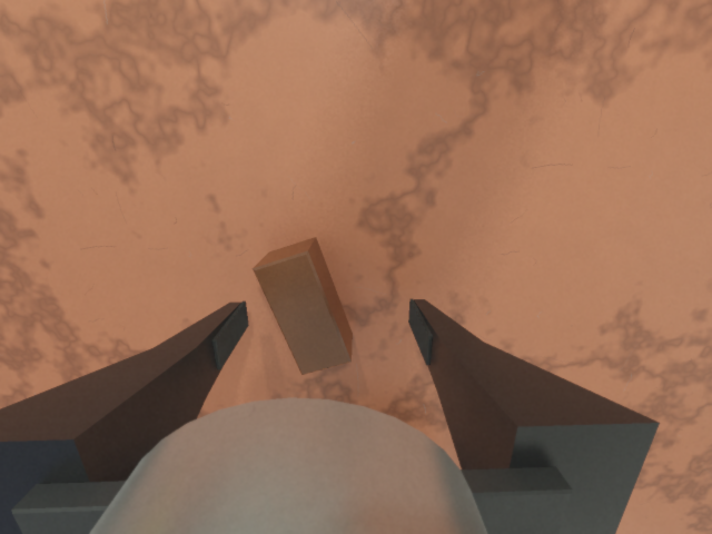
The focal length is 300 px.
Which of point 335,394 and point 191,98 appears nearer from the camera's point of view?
point 191,98

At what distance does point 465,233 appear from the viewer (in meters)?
0.17

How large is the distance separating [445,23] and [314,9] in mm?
61

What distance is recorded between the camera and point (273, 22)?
0.455 ft

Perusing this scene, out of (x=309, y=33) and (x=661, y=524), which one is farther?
(x=661, y=524)

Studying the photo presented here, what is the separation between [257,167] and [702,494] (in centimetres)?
41.3

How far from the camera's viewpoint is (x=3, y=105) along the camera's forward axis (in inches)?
5.94

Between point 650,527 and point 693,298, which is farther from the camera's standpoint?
point 650,527

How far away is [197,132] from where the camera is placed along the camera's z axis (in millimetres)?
154

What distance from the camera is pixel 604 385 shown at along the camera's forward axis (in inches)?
8.04

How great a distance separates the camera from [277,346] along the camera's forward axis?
19.6 centimetres

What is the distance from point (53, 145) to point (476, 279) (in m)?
0.24

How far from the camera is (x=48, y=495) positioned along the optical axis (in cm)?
6.2

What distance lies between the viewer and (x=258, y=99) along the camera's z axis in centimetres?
14.9

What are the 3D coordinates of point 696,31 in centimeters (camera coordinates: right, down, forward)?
(15.9, -11.0, 13.9)

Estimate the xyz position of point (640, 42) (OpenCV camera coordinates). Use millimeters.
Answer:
(134, -106, 140)

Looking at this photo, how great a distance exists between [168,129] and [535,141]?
0.625 feet
